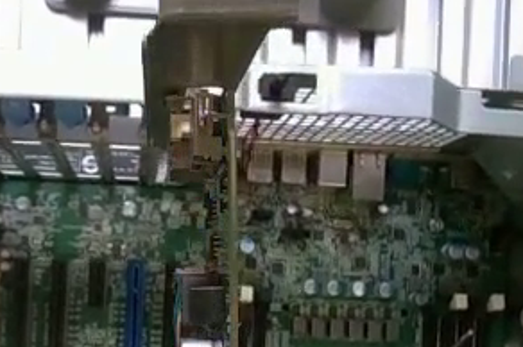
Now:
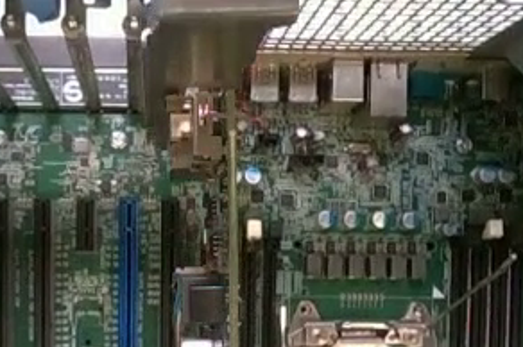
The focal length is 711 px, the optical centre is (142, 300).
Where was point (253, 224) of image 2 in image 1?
[246, 289]
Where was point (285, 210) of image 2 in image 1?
[275, 276]
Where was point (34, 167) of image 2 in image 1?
[54, 230]
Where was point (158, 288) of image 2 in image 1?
[160, 342]
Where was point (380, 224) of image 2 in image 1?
[360, 292]
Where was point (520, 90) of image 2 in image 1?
[487, 177]
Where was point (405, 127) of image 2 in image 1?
[383, 208]
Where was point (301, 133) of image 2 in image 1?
[291, 209]
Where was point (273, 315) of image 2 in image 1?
out of view
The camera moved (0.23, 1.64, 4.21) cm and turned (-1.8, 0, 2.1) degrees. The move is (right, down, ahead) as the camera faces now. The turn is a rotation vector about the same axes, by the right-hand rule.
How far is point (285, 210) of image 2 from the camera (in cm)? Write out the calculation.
Match in image 1: (275, 276)
Lens distortion: small
With the camera's turn undone = (275, 276) rotated by (1.8, 0, -2.1) degrees = (274, 249)
Parallax in y = 249 - 210 = 39 px
Pixels from centre = 249 - 300 = -51 px
Depth = (focal length * move down - pixels from centre * move ahead) / parallax = (711 * 1.64 - (-51) * 4.21) / 39 = (1166.04 - (-214.71)) / 39 = 1380.75 / 39 = 35.4 cm
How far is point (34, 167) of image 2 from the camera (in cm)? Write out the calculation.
Match in image 1: (54, 230)
Lens distortion: small
With the camera's turn undone = (54, 230) rotated by (1.8, 0, -2.1) degrees = (51, 211)
Parallax in y = 211 - 167 = 44 px
Pixels from centre = 211 - 300 = -89 px
Depth = (focal length * move down - pixels from centre * move ahead) / parallax = (711 * 1.64 - (-89) * 4.21) / 44 = (1166.04 - (-374.69)) / 44 = 1540.73 / 44 = 35.0 cm
